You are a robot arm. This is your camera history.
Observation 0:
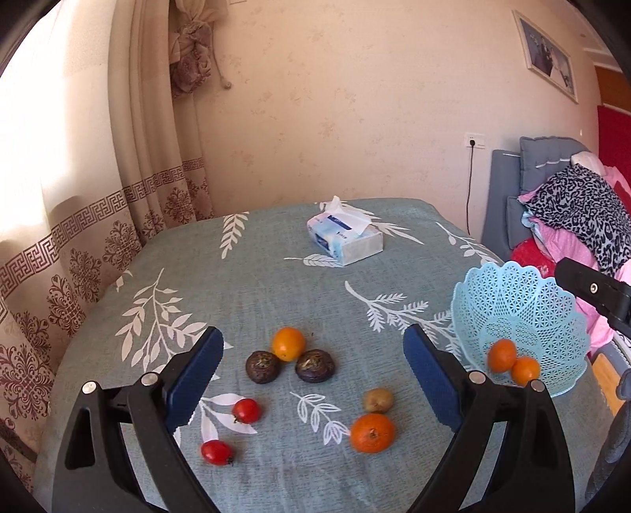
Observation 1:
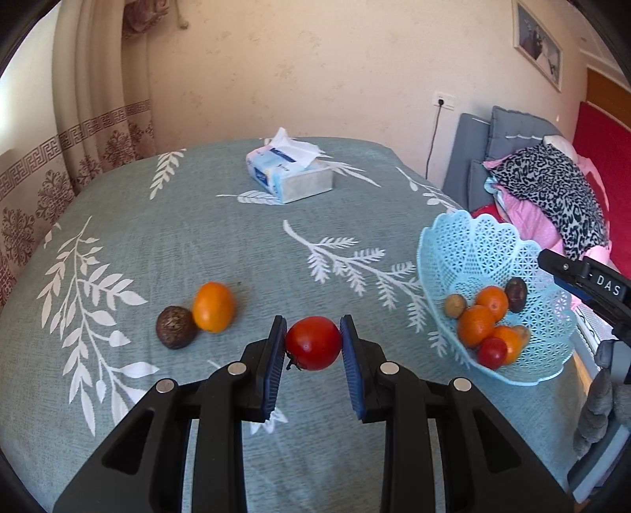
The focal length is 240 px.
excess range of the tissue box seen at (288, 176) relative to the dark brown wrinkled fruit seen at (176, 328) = 0.143 m.
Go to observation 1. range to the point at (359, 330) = 0.205 m.
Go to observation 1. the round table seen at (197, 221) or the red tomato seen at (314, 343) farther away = The round table.
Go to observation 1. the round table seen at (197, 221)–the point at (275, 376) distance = 0.273 m.
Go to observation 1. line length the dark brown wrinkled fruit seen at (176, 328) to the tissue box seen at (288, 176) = 0.235 m.
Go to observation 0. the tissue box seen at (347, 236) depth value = 0.400 m.
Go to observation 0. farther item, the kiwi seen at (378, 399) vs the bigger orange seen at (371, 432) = The kiwi.
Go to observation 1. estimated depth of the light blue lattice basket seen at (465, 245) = 0.259 m.
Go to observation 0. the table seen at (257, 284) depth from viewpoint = 0.382 m.
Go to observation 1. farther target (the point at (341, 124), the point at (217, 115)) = The point at (341, 124).
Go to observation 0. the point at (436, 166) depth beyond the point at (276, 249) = 0.696 m.
